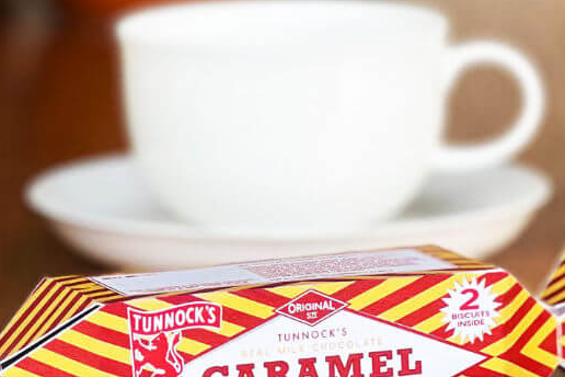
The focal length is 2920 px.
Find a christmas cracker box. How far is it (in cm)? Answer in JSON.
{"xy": [124, 376], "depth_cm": 65.9}
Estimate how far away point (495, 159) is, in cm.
85.5
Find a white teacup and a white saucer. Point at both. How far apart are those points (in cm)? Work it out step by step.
White teacup: at (301, 105), depth ≈ 80.5 cm
White saucer: at (168, 240), depth ≈ 79.2 cm
Difference across the image ≈ 5.1 cm
Depth difference = 80.5 - 79.2 = 1.3 cm
Total distance = √(difference across the image² + depth difference²) = √(5.1² + 1.3²) = 5.3 cm
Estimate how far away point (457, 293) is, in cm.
68.0
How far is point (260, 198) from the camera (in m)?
0.81
